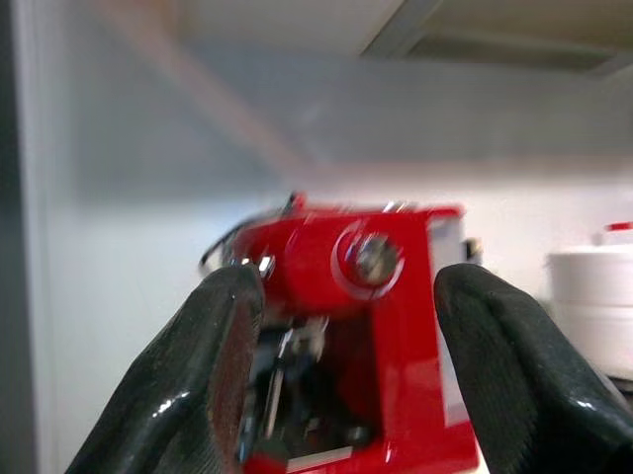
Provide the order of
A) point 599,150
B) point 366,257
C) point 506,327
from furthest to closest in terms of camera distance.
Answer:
1. point 599,150
2. point 366,257
3. point 506,327

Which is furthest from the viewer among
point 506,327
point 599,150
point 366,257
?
point 599,150

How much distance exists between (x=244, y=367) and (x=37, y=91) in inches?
22.79

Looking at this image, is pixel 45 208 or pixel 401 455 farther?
pixel 45 208

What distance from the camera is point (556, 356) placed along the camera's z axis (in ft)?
0.200

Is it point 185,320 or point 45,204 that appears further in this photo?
point 45,204

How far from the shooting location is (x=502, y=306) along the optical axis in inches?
2.85

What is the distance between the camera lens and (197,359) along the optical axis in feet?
0.204

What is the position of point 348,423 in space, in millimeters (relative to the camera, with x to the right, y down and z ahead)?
(32, 196, 435)

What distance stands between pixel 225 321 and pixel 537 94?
93.2 cm

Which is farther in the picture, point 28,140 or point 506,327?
point 28,140

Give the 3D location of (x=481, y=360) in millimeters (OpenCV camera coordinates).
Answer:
(31, 23, 76)

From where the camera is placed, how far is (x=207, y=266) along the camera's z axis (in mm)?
456

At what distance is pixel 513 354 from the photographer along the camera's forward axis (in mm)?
64

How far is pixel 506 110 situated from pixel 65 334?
2.750 ft

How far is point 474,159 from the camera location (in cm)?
76.8

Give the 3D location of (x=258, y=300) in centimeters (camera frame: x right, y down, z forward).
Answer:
(-1.3, 1.3, 9.0)

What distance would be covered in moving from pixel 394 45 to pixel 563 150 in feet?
1.427

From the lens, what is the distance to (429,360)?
0.422 m

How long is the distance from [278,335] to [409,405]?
15.4 cm

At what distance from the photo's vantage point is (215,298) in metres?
0.074

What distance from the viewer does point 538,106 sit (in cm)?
81.3

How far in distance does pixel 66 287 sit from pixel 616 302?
28.03 inches
